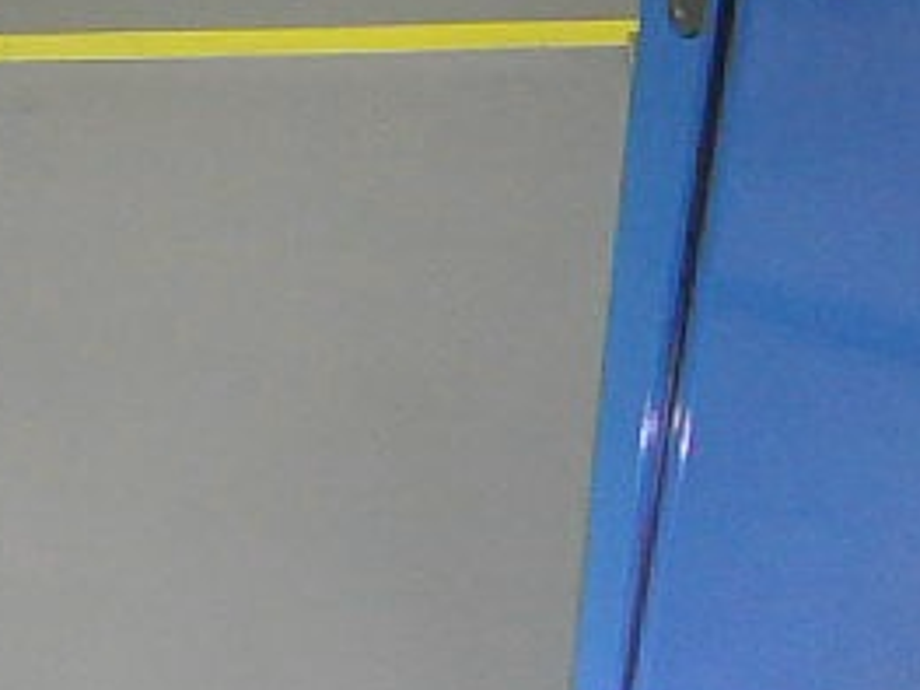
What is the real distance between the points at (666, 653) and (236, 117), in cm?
127.5
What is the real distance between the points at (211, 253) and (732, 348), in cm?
121.3
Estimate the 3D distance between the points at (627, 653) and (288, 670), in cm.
64.5
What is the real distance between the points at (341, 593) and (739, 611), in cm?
67.6
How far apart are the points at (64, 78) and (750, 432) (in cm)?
145.1
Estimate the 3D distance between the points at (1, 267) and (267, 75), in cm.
44.1
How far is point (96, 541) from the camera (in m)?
1.648
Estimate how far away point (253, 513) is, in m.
1.662
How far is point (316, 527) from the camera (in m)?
1.653
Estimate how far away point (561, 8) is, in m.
2.209
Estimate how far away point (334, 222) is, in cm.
194.0
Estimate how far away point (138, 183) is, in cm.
196.9
